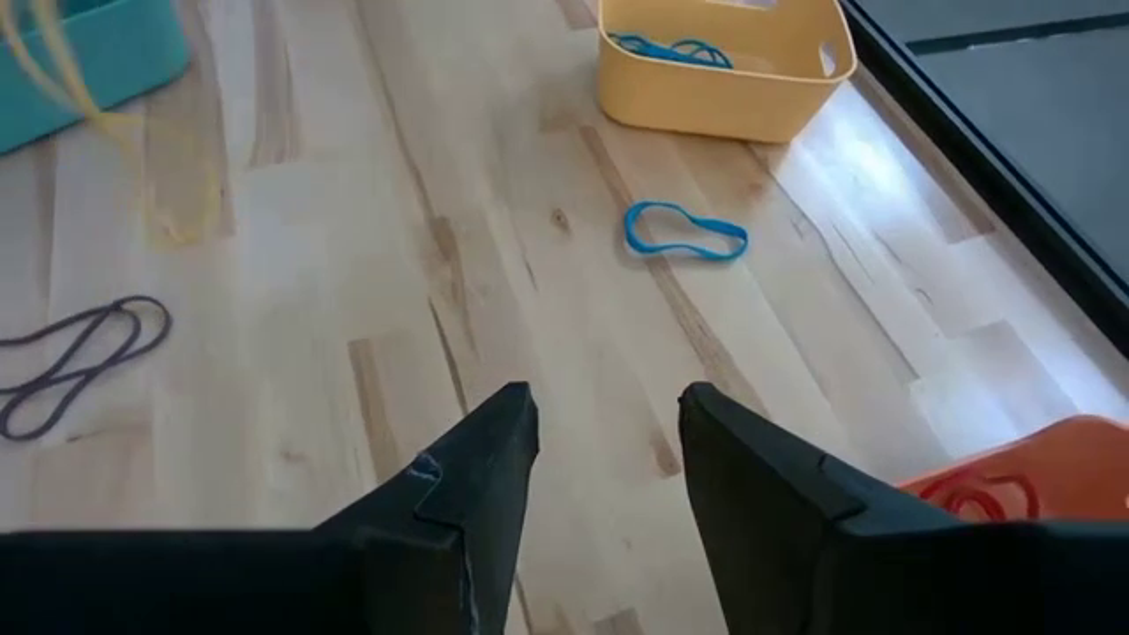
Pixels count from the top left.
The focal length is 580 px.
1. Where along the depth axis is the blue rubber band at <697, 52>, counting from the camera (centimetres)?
40.9
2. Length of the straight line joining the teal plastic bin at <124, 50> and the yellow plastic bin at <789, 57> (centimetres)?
41.3
